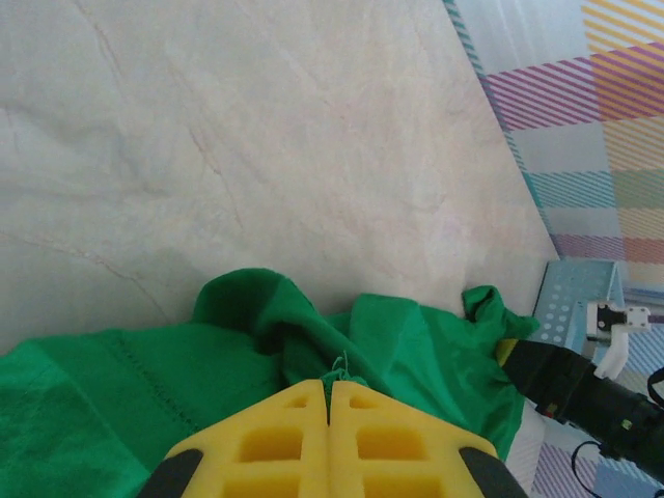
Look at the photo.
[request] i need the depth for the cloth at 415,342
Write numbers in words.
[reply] thirty-one centimetres
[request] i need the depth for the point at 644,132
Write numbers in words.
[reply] thirty-nine centimetres
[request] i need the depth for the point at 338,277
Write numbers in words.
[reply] twenty-five centimetres
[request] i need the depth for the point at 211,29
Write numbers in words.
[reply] seventeen centimetres
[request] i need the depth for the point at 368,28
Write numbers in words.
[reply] twenty-five centimetres
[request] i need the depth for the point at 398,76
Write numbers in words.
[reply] twenty-seven centimetres
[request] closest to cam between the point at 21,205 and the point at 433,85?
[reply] the point at 21,205
